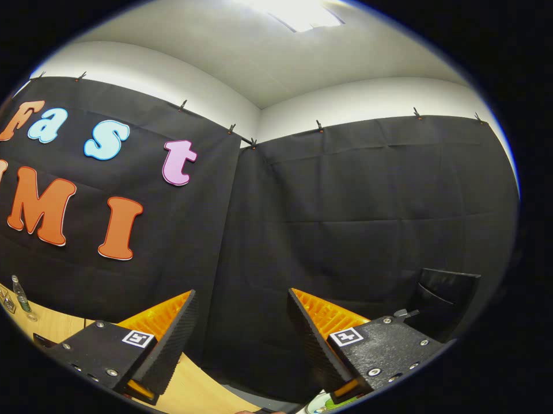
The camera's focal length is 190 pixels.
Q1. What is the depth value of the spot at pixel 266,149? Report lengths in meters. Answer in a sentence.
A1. The camera is separated from the spot at pixel 266,149 by 1.114 meters.

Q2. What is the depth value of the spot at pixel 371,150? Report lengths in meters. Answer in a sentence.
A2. The camera is separated from the spot at pixel 371,150 by 0.728 meters.

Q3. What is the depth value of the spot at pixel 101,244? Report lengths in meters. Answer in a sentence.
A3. The camera is separated from the spot at pixel 101,244 by 0.498 meters.

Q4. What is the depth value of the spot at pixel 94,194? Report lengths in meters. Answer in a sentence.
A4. The camera is separated from the spot at pixel 94,194 by 0.474 meters.

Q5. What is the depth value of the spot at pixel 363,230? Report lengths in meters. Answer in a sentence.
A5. The camera is separated from the spot at pixel 363,230 by 0.687 meters.

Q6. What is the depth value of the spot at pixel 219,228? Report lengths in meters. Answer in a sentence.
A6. The camera is separated from the spot at pixel 219,228 by 1.001 meters.

